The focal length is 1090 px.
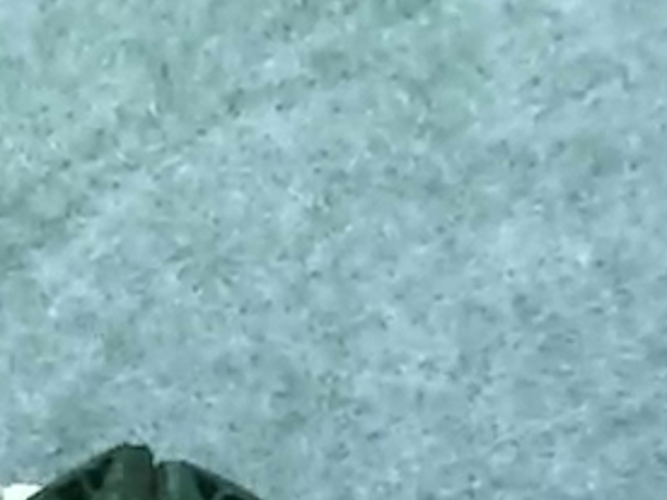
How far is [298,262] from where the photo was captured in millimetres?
215

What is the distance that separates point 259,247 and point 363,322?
1.02 inches

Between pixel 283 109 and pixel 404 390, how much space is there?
64mm

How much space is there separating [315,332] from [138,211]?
0.045 m

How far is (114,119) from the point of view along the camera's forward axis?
229mm

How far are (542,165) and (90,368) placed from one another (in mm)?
97

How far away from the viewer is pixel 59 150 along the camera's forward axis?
228 millimetres

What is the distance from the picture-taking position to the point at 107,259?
0.715 ft

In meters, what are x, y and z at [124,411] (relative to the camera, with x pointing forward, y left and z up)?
(0.206, 0.040, -0.031)

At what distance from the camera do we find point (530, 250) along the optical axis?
0.694 feet

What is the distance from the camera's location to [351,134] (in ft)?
0.735

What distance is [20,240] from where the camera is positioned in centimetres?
22.1

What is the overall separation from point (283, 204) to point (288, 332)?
2.7cm

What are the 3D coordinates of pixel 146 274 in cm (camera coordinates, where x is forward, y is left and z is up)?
(21.6, 3.8, -0.5)

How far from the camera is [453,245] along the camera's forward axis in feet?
0.700

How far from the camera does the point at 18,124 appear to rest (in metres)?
0.230

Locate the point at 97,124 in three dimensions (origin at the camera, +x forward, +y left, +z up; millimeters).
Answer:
(229, 50, 27)

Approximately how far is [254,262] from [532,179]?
57 mm
